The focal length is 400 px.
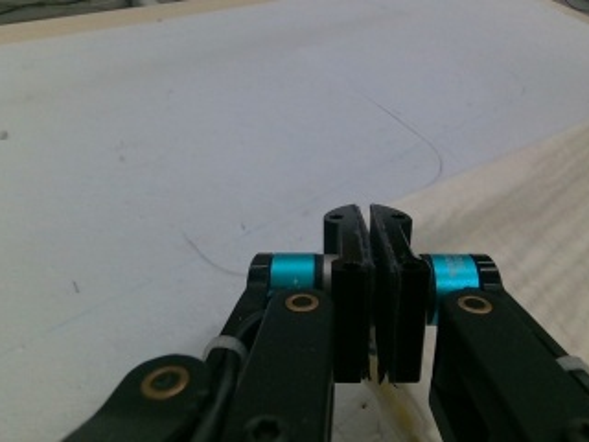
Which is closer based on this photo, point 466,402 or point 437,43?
point 466,402

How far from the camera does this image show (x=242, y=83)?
249 millimetres

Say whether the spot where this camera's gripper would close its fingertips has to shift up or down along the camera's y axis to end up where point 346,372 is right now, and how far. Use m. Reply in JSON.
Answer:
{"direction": "down", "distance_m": 0.025}

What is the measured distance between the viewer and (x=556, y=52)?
346 millimetres

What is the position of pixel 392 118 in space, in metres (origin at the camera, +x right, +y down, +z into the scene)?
(0.061, -0.063, 0.240)

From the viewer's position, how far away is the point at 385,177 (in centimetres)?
20.2

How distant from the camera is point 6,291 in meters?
0.144

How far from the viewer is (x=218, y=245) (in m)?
0.165

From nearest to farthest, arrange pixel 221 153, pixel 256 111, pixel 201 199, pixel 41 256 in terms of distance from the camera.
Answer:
pixel 41 256, pixel 201 199, pixel 221 153, pixel 256 111

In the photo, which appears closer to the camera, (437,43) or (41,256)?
(41,256)

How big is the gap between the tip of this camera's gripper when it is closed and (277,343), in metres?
0.057

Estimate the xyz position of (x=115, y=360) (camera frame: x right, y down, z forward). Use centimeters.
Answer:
(-5.7, 4.4, 13.1)

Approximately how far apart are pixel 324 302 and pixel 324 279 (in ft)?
0.038

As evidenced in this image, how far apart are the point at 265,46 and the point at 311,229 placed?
0.171 meters

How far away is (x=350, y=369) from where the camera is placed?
0.081 meters

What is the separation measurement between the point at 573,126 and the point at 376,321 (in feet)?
0.852

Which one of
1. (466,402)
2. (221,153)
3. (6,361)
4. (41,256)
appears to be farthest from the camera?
(221,153)

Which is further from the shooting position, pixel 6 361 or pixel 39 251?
pixel 39 251

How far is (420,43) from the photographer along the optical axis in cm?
32.1

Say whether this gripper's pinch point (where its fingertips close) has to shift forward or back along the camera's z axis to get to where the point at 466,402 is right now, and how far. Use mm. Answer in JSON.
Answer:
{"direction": "back", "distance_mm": 46}

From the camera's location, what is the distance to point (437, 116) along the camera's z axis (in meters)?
0.247

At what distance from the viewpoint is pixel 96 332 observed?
137 millimetres

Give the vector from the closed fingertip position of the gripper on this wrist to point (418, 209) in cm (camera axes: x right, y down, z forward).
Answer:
(4.1, -1.2, 7.7)

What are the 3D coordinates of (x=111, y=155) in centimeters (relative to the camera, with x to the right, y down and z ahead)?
(-8.7, -3.1, 19.5)

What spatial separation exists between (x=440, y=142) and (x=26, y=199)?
8.20 inches

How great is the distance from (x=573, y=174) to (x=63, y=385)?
264 millimetres

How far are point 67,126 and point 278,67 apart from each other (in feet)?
0.435
